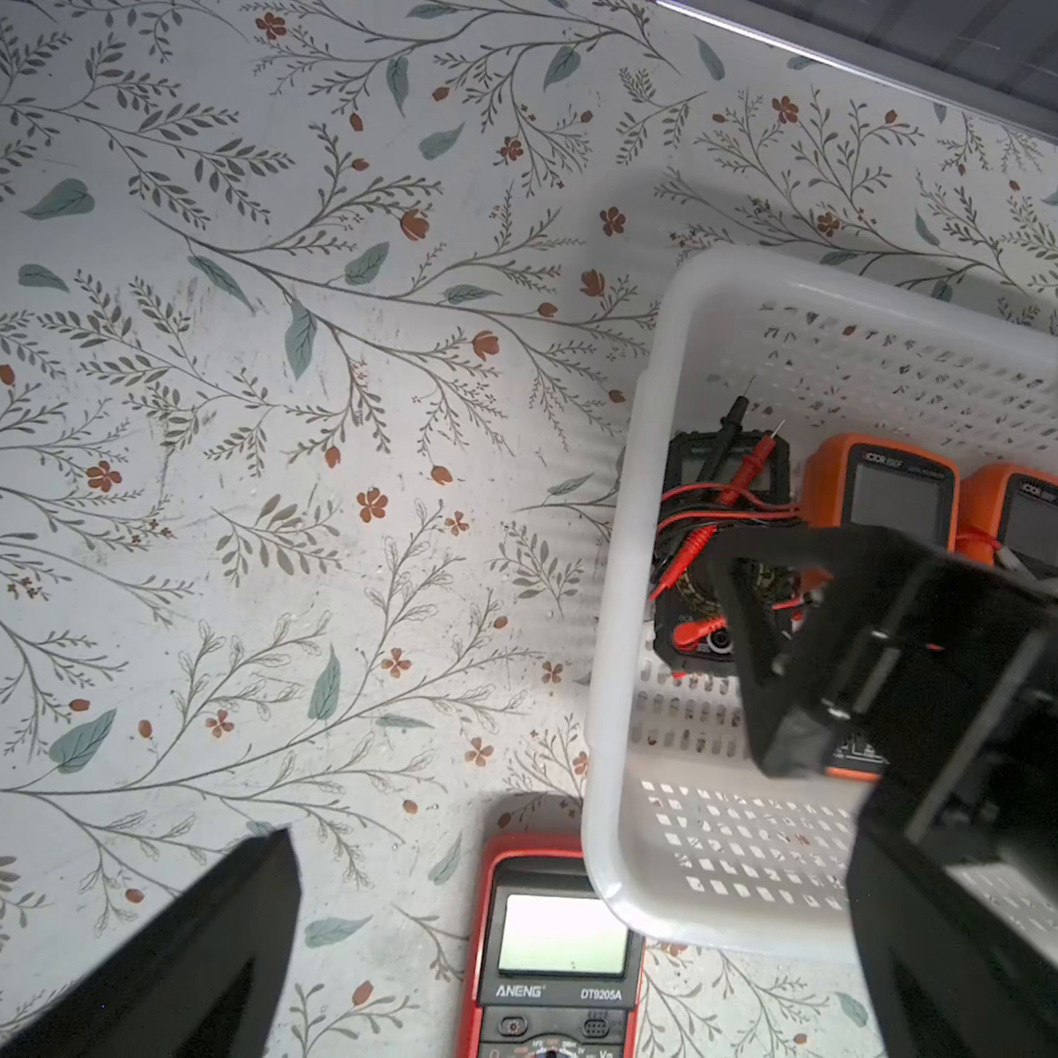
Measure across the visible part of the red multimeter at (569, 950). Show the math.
Physical size ≈ 8.3 cm
Opposite edges: (472, 942), (641, 956)
Size in the image = √((641 - 472)² + (956 - 942)²) = 170 px
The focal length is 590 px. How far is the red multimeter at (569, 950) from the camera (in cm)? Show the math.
Distance from the camera = focal length · physical size / size in the image = 590 · 8.3 / 170 = 28.8 cm
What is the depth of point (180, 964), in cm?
7.1
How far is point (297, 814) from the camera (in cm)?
29.6
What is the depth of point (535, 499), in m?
0.333
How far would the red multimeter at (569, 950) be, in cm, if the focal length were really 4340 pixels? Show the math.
Distance from the camera = focal length · physical size / size in the image = 4340 · 8.3 / 170 = 211.9 cm
